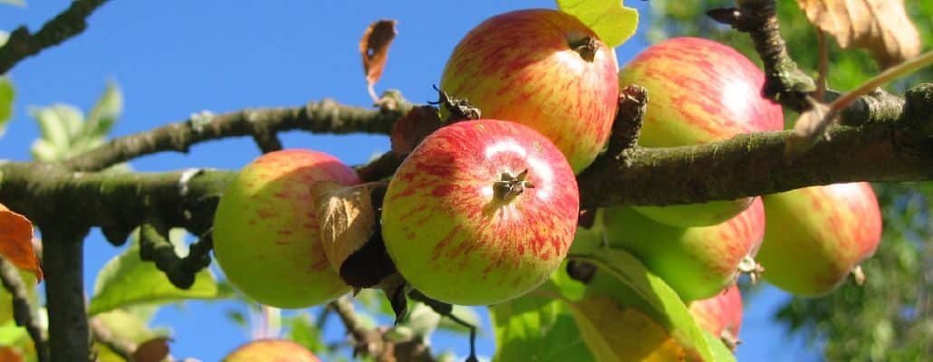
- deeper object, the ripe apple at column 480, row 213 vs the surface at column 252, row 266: The surface at column 252, row 266
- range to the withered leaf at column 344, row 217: 553 mm
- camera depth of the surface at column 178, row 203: 730 mm
